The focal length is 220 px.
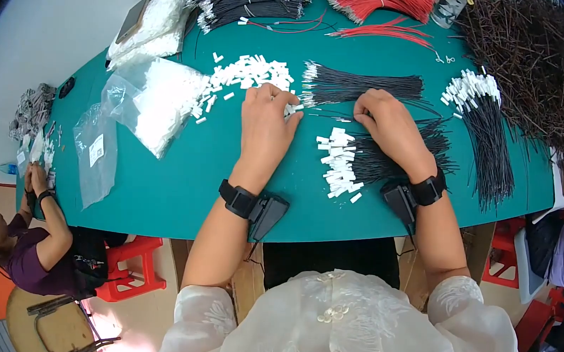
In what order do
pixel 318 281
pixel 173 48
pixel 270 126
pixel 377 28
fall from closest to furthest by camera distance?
pixel 270 126
pixel 318 281
pixel 377 28
pixel 173 48

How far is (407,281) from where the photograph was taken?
79.8cm

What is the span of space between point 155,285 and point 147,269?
11.8 cm

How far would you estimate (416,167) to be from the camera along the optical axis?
0.811 feet

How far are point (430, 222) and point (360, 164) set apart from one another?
0.14m

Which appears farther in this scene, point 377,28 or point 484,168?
point 377,28

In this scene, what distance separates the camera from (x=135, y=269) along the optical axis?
3.895 feet

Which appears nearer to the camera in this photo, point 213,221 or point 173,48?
point 213,221

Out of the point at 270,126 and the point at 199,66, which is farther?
the point at 199,66

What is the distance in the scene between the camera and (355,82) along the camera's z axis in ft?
1.11

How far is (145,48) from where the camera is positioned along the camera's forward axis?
1.224ft

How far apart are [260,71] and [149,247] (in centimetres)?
112.9

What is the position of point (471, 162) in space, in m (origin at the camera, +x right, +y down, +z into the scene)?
(0.363, -0.032, 0.299)

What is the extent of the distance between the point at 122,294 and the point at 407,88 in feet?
4.54

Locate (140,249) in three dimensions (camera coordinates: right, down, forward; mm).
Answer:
(-770, 385, 946)

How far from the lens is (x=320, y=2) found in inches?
14.72

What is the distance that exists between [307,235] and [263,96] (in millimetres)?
228

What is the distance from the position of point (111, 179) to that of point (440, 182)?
1.988ft

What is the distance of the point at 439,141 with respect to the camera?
12.28 inches

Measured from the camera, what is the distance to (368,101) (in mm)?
278

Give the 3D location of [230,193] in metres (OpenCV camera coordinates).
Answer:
(-0.069, 0.023, 0.288)

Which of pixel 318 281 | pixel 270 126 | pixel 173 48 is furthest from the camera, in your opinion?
pixel 173 48

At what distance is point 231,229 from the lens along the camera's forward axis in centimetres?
29.5
